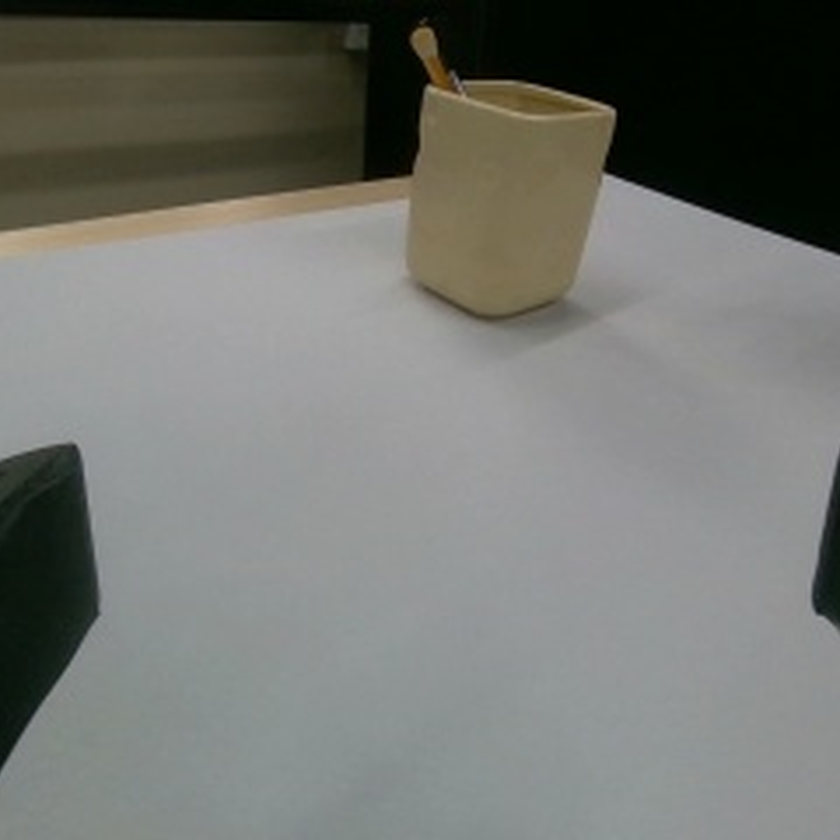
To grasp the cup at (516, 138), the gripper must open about 9.7 cm.
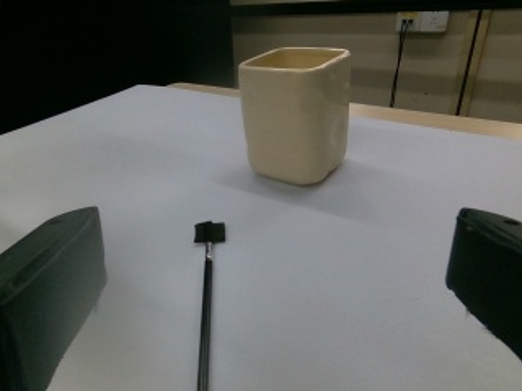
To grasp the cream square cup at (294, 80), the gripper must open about 9.7 cm.
